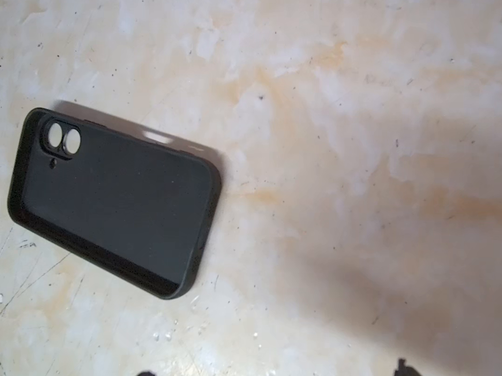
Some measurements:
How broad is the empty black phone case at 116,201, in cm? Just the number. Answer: 7.6
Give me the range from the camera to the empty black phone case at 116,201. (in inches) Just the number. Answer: 7.6
